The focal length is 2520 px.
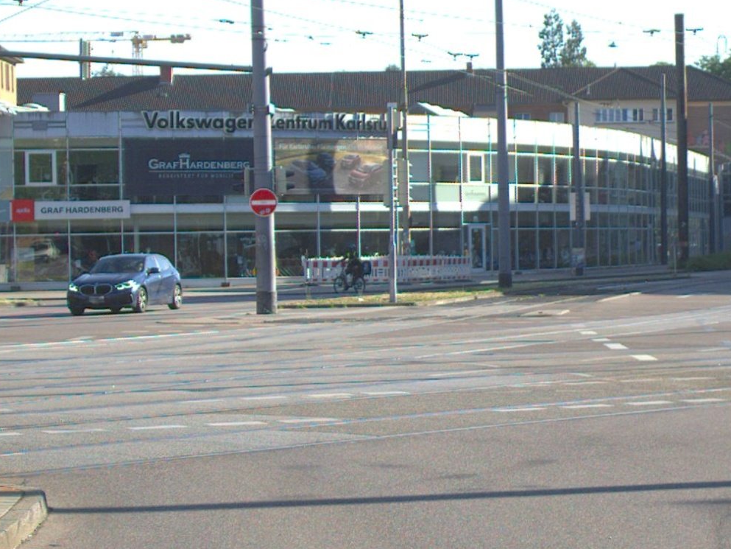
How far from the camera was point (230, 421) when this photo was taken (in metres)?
21.9

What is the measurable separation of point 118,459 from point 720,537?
5.67m

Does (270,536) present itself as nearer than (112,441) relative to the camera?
Yes

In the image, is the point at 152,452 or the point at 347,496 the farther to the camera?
the point at 152,452

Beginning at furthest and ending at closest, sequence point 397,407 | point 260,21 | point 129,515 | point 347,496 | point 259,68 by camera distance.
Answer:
1. point 259,68
2. point 260,21
3. point 397,407
4. point 347,496
5. point 129,515

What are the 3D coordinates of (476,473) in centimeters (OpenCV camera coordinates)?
(76, 136, 1733)

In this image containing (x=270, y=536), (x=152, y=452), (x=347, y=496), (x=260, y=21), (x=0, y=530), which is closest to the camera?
(x=0, y=530)

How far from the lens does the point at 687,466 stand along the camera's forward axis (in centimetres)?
1790

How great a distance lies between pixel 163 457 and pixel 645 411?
5.91m

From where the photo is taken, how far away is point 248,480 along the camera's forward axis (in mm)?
16612

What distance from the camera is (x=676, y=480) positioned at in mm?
16920

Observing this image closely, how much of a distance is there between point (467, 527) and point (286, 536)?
115 cm

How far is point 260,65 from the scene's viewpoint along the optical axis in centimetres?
5515

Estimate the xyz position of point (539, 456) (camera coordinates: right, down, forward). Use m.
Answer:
(1.28, 1.32, 18.44)

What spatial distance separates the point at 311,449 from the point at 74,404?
19.8 ft

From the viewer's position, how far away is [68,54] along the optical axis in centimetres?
5607

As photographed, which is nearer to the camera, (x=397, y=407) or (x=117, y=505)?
(x=117, y=505)

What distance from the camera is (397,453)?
60.9 feet

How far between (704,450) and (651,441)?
799mm

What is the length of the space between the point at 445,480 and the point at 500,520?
7.29ft

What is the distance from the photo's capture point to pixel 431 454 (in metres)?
18.7

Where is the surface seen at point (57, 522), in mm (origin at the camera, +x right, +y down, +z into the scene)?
(-1699, 1360, 13927)

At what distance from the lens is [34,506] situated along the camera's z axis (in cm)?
1398
